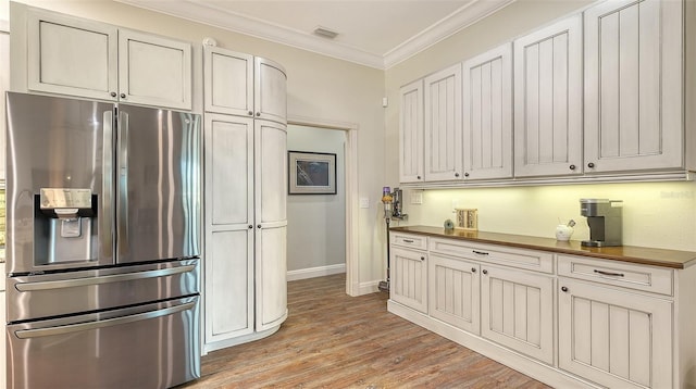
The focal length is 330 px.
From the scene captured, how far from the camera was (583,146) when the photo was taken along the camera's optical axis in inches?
86.4

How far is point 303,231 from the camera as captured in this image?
5.22 metres

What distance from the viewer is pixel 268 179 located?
2.97 m

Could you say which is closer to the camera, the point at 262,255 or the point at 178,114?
the point at 178,114

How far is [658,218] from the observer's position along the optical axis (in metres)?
2.10

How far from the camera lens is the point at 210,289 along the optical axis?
105 inches

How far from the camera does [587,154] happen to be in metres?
2.17

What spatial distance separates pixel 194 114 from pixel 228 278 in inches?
53.6

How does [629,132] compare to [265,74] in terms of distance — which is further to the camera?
[265,74]

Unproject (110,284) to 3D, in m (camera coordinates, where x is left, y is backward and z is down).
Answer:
(1.44, -1.99, 0.55)

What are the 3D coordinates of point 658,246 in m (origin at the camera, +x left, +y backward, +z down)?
(-2.00, -2.10, 0.33)

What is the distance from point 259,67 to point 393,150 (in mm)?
2104

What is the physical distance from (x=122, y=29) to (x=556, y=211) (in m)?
3.58

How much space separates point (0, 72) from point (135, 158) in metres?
1.13

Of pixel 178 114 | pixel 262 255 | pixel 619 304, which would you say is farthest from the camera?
pixel 262 255

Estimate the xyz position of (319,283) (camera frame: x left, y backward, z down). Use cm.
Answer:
(43, -489, 133)

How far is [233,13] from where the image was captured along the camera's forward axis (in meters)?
3.30

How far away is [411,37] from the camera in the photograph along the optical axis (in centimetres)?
387

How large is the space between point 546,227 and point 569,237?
277mm

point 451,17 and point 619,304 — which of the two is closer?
point 619,304

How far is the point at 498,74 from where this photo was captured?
8.93 feet

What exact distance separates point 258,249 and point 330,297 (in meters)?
1.63

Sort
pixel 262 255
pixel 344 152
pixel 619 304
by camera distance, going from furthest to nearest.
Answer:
1. pixel 344 152
2. pixel 262 255
3. pixel 619 304
